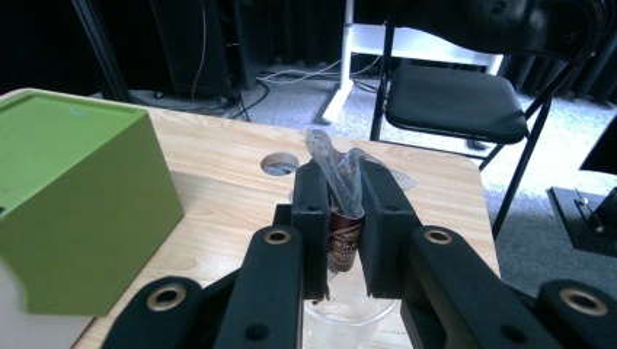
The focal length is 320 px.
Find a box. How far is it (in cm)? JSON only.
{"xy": [90, 214], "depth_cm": 22.6}
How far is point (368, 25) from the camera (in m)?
1.607
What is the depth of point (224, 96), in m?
1.657
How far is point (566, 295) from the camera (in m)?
0.055
